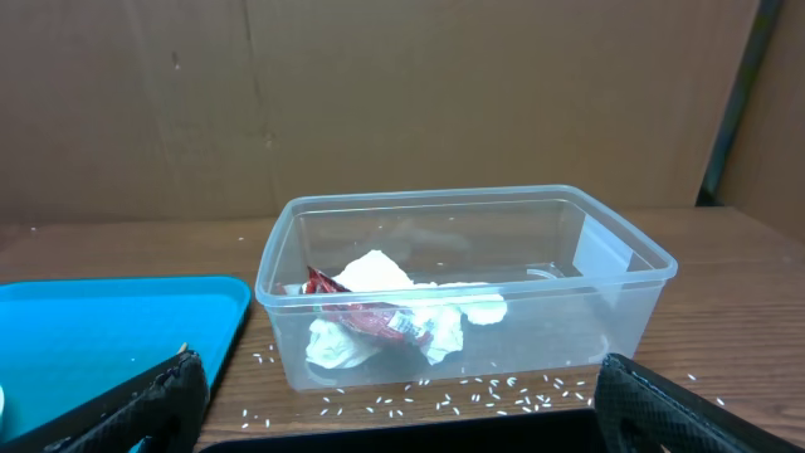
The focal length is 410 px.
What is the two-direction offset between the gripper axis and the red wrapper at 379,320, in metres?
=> It's 0.015 m left and 0.114 m down.
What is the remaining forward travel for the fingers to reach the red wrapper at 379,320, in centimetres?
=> About 16.8 cm, forward only.
